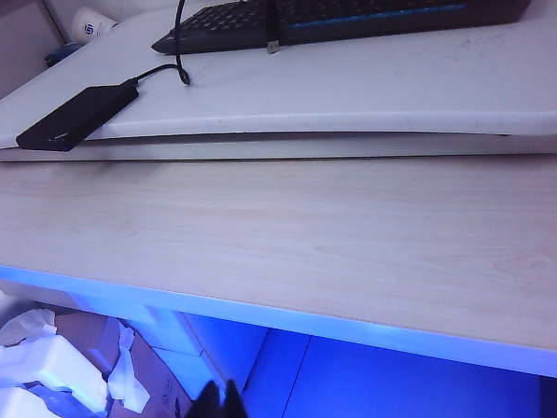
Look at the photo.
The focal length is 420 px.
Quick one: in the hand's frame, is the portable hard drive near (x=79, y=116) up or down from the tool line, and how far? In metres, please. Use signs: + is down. 0.058
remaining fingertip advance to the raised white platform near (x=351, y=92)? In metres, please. 0.295
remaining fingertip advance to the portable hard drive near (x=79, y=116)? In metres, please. 0.377
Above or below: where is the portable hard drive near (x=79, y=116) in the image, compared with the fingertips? Above
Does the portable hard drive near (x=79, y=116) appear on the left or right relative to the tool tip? left
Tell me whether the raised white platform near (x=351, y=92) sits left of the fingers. No
